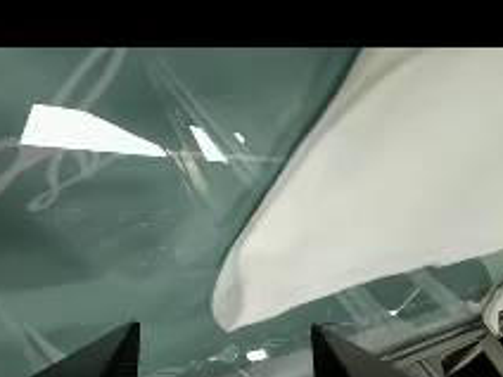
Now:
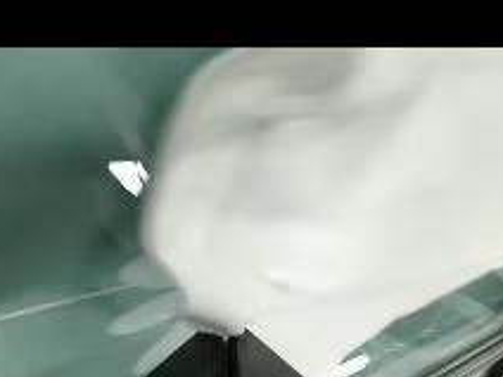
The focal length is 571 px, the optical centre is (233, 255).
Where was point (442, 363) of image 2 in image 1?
[413, 342]
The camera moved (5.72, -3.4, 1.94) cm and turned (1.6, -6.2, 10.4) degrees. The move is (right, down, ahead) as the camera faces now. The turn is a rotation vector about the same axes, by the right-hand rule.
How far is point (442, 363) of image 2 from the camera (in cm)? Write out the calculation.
Same point in image 1: (413, 342)
Lens distortion: small
Without the rotation = (413, 342) rotated by (-1.6, 6.2, -10.4) degrees = (499, 321)
Disparity in x = 499 - 442 = 57 px
Pixels from centre = 499 - 233 = 266 px
Depth = (focal length × move right - pixels from centre × move ahead) / disparity = (571 × 5.72 - 266 × 1.94) / 57 = (3266.12 - 516.04) / 57 = 2750.08 / 57 = 48.2 cm
